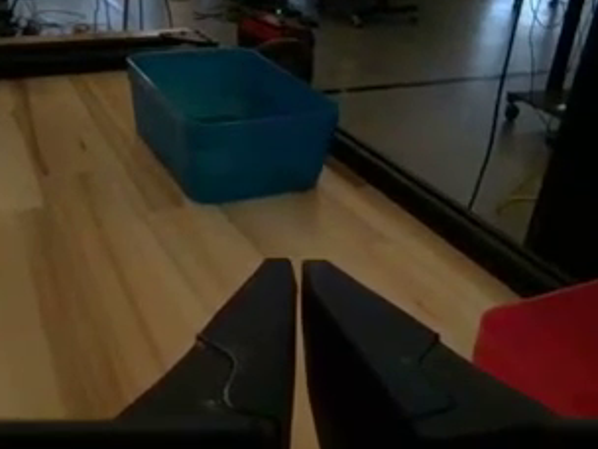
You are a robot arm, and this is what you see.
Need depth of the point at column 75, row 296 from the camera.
That's 0.357 meters.
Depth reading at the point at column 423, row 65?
Its depth is about 3.961 meters.
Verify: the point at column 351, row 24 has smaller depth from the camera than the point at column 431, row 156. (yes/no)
no
